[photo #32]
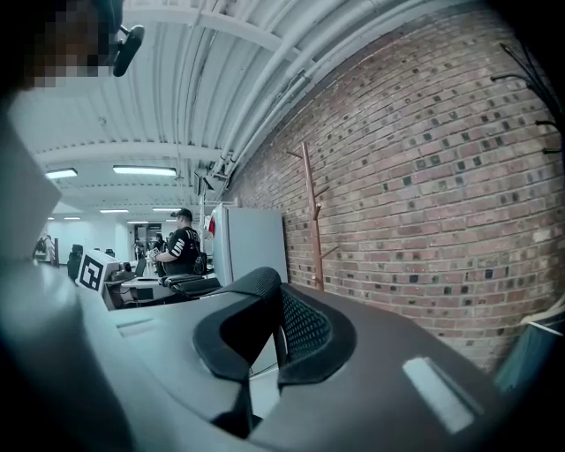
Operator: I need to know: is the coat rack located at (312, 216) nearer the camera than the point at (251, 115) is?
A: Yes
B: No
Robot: A
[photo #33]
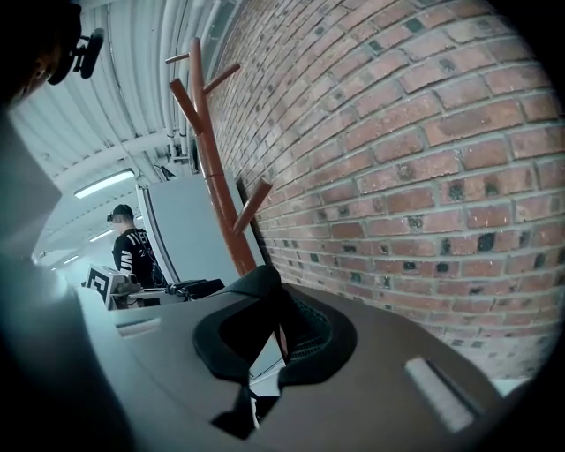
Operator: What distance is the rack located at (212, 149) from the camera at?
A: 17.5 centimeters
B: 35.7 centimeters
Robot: A
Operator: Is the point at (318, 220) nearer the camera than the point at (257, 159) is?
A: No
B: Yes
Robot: B
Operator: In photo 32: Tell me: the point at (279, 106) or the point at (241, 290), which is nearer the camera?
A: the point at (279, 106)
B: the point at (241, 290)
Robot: B
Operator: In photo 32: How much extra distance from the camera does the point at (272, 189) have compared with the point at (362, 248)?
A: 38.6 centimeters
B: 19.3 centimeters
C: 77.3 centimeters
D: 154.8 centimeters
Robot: C
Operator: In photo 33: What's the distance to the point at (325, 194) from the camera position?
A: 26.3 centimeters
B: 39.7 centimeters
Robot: B
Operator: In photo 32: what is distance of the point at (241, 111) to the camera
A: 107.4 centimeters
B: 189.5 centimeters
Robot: A
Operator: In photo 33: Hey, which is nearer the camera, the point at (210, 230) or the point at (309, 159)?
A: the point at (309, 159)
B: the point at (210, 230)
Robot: A
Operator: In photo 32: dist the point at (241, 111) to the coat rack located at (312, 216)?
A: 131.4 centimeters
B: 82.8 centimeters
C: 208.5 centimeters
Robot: A
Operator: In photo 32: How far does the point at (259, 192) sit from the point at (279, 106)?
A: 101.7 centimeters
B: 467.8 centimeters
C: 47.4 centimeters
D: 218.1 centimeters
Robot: A
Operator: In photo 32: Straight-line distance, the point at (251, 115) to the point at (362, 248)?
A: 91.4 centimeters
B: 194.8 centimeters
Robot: B
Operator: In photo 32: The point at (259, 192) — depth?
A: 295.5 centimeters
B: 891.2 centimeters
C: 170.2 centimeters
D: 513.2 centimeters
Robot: C
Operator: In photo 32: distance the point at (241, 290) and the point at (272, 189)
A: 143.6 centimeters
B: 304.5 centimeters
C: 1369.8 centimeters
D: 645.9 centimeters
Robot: A
